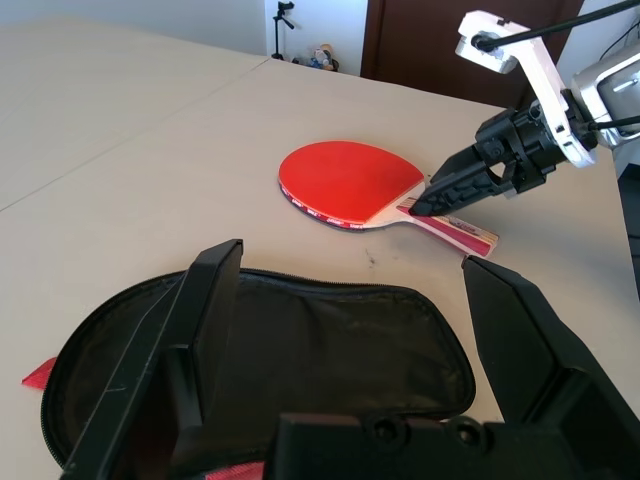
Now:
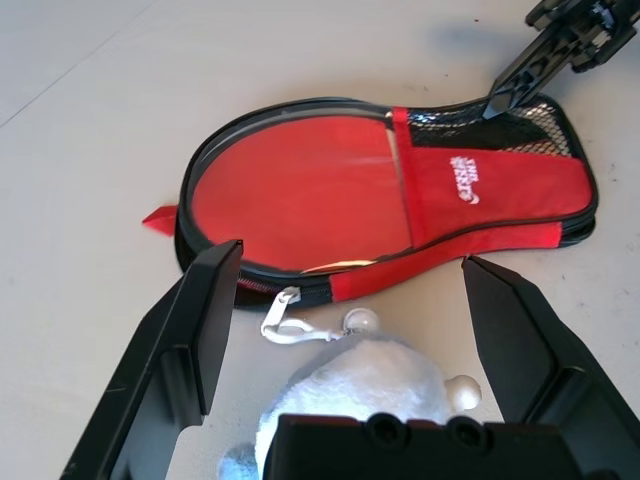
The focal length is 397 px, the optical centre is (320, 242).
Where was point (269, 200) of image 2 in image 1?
hidden
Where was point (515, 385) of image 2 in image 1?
on the gripper
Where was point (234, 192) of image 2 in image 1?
hidden
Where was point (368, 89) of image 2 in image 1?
[286, 247]
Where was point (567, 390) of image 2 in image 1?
on the gripper
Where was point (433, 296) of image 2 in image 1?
out of view
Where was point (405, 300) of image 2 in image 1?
out of view
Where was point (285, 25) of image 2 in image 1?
[207, 175]
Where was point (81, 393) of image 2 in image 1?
out of view
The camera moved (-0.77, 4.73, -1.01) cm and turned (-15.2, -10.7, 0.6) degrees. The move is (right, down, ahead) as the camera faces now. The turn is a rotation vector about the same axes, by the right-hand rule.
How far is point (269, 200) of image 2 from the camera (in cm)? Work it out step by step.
Match in image 1: hidden, so can't triangulate
Depth by eye ≈ 27.1 cm
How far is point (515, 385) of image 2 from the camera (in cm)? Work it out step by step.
Match in image 1: it moves with the camera, so can't triangulate
Depth by eye ≈ 9.3 cm
